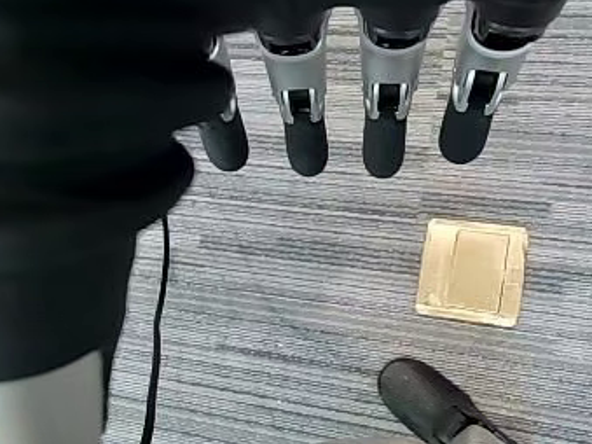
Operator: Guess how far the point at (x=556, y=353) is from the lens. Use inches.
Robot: 21.8 inches, roughly.
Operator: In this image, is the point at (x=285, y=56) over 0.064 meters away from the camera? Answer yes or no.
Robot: Yes.
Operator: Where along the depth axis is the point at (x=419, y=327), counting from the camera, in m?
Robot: The point at (x=419, y=327) sits about 0.603 meters away.
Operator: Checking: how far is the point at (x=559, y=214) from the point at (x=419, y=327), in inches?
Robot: Roughly 7.7 inches in a straight line.
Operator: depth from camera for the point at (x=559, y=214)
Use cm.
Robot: 58.6 centimeters or so.
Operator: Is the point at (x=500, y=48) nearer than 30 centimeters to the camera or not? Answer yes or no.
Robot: Yes.
